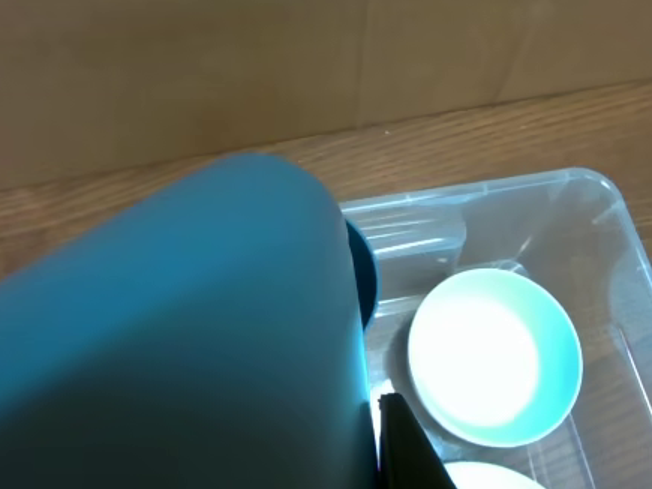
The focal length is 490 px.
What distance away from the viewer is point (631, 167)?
18.03 inches

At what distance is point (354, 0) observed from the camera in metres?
0.333

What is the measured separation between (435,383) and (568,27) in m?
0.319

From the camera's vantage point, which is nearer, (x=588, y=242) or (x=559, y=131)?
(x=588, y=242)

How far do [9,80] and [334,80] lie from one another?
229 mm

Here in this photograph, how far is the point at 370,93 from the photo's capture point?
0.431 m

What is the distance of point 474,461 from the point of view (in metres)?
0.364

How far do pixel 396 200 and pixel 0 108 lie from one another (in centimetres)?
29.1

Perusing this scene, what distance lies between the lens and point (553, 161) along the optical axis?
0.462m

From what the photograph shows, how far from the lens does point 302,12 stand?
335 millimetres

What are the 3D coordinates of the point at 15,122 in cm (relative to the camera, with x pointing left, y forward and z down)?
(23.0, 38.2, -9.1)

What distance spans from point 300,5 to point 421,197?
0.156 meters

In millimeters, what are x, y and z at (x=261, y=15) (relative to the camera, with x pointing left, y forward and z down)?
(43, 331, -154)

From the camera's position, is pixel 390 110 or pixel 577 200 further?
pixel 390 110

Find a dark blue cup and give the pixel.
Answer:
(132, 359)

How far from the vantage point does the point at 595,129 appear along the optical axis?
0.475 metres

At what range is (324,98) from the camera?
426 millimetres

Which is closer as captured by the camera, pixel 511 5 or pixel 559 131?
pixel 511 5
